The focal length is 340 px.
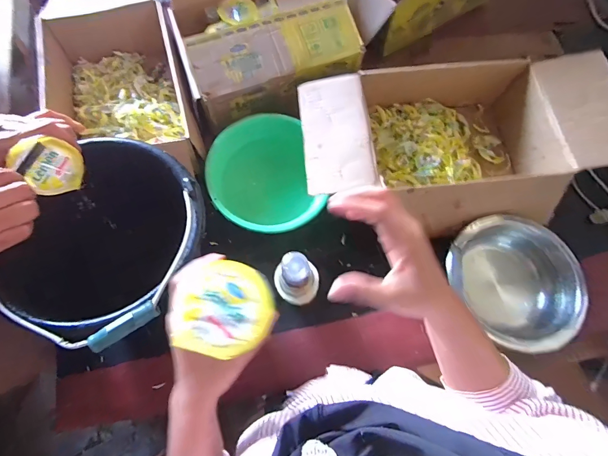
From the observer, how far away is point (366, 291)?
27.0 centimetres

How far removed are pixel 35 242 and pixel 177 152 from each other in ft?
1.043

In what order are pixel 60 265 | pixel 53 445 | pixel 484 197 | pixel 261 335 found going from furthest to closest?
pixel 53 445, pixel 484 197, pixel 60 265, pixel 261 335

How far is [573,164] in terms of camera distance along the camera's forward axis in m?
0.607

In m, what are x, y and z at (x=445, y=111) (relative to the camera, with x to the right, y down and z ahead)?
(0.293, -0.243, 0.733)

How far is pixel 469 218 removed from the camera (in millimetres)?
621

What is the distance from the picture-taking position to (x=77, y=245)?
493 millimetres

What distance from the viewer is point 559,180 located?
1.909 ft

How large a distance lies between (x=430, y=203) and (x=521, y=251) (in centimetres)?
20.7

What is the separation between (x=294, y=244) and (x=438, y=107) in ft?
1.383

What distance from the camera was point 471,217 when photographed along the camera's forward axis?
0.620 meters

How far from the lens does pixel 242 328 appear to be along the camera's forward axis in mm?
260

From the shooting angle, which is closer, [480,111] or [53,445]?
[480,111]

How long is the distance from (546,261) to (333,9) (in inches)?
24.08

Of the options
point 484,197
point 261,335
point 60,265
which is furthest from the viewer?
point 484,197

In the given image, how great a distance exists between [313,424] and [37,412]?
4.064 ft

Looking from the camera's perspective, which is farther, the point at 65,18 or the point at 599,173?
the point at 599,173

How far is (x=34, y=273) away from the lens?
1.492 feet

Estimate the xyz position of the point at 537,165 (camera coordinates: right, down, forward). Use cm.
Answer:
(44.6, -12.0, 68.6)

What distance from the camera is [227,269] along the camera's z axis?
0.276 meters

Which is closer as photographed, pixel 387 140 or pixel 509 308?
pixel 509 308

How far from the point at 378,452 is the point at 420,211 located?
0.443 metres

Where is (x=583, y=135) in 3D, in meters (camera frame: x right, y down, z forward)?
(0.505, -0.168, 0.652)
